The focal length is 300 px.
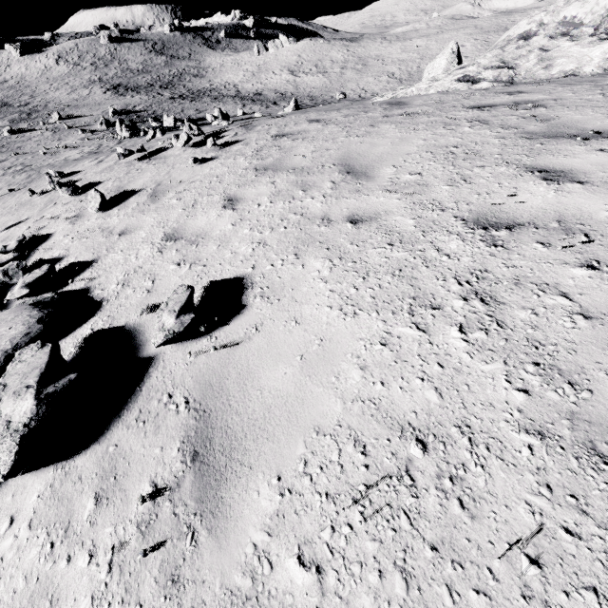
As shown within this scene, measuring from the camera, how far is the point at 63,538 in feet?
6.55

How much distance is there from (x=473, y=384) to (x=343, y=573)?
1.28m

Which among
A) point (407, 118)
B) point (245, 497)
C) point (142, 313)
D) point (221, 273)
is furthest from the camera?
point (407, 118)

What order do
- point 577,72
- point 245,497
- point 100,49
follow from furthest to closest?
point 100,49, point 577,72, point 245,497

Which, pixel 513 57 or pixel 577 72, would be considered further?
pixel 513 57

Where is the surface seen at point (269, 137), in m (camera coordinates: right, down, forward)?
(-0.83, -4.00, 7.30)

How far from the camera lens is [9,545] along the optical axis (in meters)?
2.07

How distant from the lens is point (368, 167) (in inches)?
178

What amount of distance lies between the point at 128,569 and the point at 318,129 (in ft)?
24.4

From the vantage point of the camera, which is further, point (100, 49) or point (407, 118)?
point (100, 49)

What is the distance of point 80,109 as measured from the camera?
45906 mm

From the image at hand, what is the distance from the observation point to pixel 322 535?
1619 mm

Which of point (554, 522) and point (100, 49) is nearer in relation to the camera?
point (554, 522)

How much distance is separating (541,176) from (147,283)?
473 cm

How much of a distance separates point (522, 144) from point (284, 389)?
4.28 m

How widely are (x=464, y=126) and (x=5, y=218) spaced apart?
11.6 m

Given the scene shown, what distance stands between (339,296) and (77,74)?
3826 inches

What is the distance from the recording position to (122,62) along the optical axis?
7375cm

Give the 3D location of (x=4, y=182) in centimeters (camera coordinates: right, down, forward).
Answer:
(-1358, -549, 1377)

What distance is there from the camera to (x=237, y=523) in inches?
69.6

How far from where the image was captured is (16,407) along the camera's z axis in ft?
8.02

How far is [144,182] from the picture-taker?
7.05 meters

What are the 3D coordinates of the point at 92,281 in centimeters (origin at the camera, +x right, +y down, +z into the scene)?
(-309, -33, 444)
